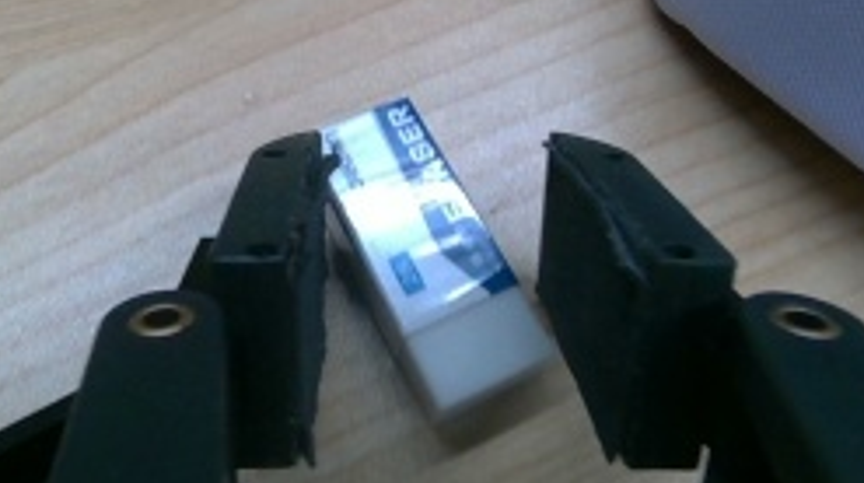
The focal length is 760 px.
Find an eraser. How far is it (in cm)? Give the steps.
Position in the image: (442, 267)
Endpoints: (346, 120), (497, 389)
Size in the image = √((497 - 346)² + (389 - 120)²) = 308 px
Actual size ≈ 4.0 cm
Distance = focal length × actual size / size in the image = 760 × 4.0 / 308 = 9.9 cm
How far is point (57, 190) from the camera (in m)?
0.117
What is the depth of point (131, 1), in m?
0.136
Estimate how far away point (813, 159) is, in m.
0.124
